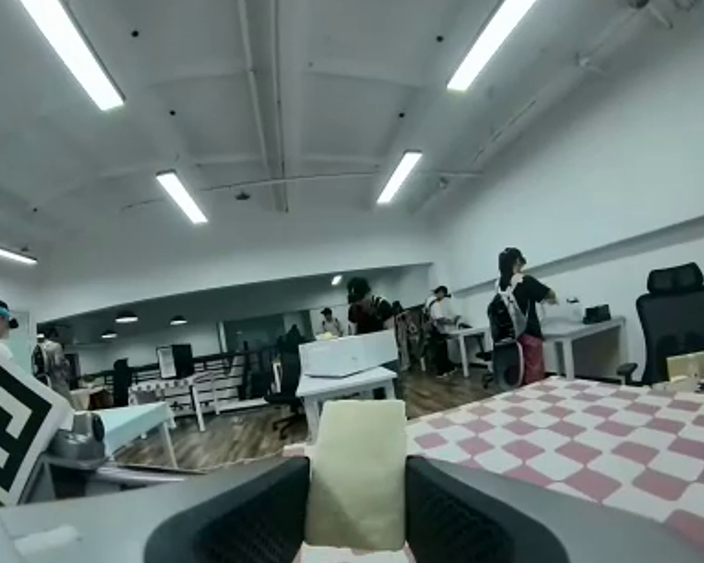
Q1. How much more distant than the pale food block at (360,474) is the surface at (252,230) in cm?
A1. 462

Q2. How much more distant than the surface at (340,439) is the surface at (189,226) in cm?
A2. 439

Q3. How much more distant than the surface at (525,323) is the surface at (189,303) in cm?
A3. 306

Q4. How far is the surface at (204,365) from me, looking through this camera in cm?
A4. 475

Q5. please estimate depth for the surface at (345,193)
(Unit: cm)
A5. 478

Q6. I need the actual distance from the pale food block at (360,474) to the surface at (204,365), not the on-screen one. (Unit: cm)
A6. 564

